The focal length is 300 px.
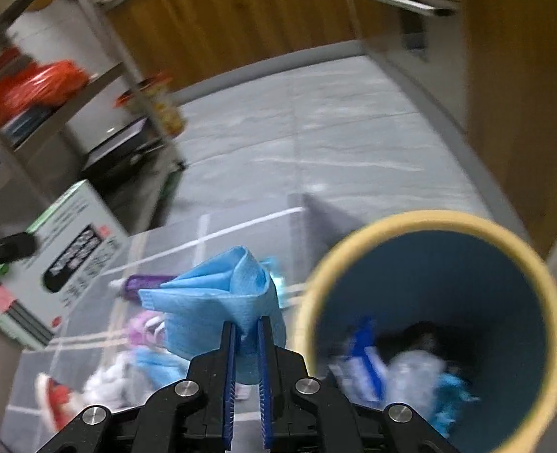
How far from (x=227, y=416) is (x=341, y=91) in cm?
127.0

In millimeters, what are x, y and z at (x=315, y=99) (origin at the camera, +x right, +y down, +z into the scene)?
(159, -524, 1153)

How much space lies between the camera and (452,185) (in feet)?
2.123

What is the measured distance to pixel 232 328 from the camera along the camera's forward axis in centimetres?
11.1

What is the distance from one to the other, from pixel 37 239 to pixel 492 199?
0.732 m

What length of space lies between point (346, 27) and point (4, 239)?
65.48 inches

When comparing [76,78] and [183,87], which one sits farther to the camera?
[183,87]

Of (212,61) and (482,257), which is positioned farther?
(212,61)

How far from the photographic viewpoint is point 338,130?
93.8cm

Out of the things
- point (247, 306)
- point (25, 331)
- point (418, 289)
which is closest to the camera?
point (247, 306)

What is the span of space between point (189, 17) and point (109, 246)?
1542 mm

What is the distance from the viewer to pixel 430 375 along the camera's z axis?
0.265 m

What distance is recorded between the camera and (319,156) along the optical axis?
864 millimetres

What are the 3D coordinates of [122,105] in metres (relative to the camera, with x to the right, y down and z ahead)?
(-0.684, -0.564, 1.149)

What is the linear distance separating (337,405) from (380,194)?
2.229 feet

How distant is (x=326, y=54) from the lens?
141.9 cm

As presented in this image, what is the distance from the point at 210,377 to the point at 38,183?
54.7 cm

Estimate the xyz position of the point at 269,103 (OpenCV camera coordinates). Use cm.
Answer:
(-2.8, -53.5, 123.5)

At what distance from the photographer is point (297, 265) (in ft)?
1.079

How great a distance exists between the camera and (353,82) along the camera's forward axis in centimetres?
118.1

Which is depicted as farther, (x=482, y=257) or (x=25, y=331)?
(x=482, y=257)

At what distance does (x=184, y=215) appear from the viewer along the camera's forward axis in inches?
33.99

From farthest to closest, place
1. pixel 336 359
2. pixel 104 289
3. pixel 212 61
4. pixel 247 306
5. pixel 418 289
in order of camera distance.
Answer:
pixel 212 61, pixel 104 289, pixel 418 289, pixel 336 359, pixel 247 306
